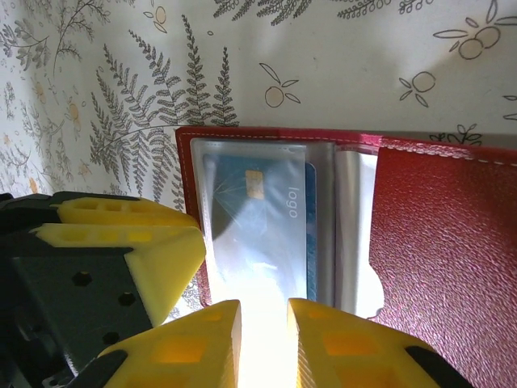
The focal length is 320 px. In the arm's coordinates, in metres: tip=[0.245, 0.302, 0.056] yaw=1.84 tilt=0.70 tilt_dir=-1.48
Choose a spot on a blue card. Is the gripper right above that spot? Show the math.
Blue card: at (263, 222)
Going straight down, the gripper lands at: (316, 270)
Gap right in the picture ~ -0.023 m
Gap up in the picture ~ 0.014 m
Picture right, in the arm's axes = (cos(yaw), sin(yaw)) = (cos(1.84), sin(1.84)) = (-0.266, 0.964)
Picture up, in the arm's axes = (-sin(yaw), cos(yaw)) = (-0.964, -0.266)
Move = gap right * picture right + gap up * picture up = -0.023 * (-0.266, 0.964) + 0.014 * (-0.964, -0.266) = (-0.007, -0.026) m
Target = tip + move = (0.245, 0.302) + (-0.007, -0.026) = (0.238, 0.276) m
Distance to move = sqrt((-0.007)**2 + (-0.026)**2) = 0.027 m
Lined up (within 0.02 m)? 0.027 >= 0.02, so no
